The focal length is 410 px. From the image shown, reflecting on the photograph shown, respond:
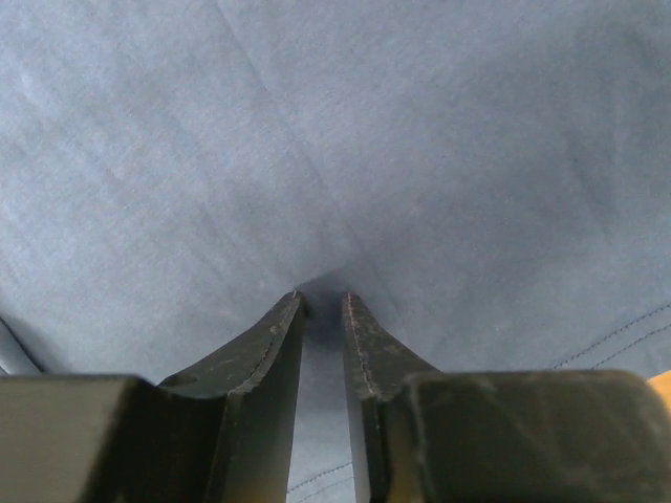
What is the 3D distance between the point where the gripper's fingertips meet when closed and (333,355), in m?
0.024

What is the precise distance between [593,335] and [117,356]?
0.608 feet

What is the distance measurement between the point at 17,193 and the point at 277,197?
0.096 metres

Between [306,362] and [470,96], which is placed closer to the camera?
[470,96]

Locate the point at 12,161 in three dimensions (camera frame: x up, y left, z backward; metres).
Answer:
(0.034, 0.117, -0.145)

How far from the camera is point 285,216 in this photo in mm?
144

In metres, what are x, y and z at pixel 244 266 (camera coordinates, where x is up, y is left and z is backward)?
(-0.003, 0.034, -0.149)

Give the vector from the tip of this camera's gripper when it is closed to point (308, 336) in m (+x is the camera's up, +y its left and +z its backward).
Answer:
(-0.014, 0.005, -0.005)

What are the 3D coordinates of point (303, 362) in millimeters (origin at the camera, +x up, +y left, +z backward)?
(-40, 14, -159)

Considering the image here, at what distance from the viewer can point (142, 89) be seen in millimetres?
136

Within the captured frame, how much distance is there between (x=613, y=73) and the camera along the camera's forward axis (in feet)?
0.424

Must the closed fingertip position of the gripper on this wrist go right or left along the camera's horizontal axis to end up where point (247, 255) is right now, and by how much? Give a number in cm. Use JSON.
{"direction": "left", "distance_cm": 2.7}

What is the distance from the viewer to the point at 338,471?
174 mm

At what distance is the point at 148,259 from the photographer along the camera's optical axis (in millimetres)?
149

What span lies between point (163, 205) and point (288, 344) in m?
0.074

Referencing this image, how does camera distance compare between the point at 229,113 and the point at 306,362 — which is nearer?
the point at 229,113

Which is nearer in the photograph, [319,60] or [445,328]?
[319,60]

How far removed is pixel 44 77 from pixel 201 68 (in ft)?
0.179

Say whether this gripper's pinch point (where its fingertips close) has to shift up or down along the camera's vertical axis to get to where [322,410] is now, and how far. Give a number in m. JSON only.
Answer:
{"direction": "down", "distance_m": 0.046}

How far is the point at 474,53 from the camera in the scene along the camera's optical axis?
129 mm

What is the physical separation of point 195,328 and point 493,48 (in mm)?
142

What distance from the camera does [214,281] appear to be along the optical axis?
151mm

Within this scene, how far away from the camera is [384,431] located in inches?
1.62

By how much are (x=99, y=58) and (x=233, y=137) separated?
0.050 meters

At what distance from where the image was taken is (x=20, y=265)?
0.154 m
